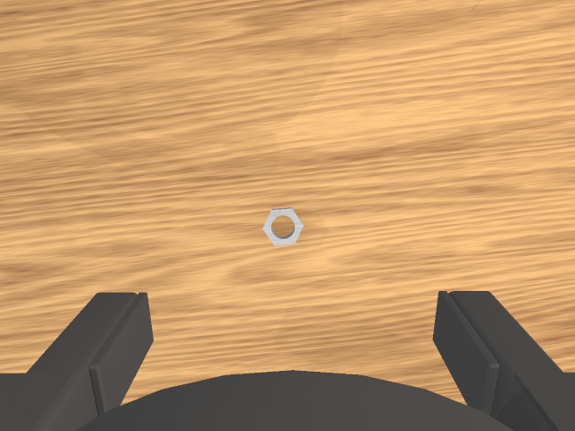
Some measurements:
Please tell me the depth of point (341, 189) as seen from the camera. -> around 6.0 in
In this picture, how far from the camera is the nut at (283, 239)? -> around 5.8 in
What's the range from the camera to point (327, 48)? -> around 5.9 in
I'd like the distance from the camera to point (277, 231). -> around 6.1 in
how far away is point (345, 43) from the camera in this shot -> around 5.8 in
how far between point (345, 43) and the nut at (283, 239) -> around 2.9 in
